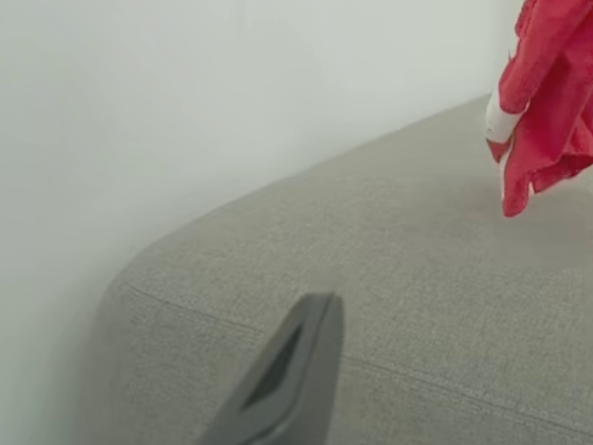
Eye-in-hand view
### Say which is nearer to the lens: the seat @ (509, 394) or the spot at pixel (85, 15). If it isn't there, say "missing".
seat @ (509, 394)

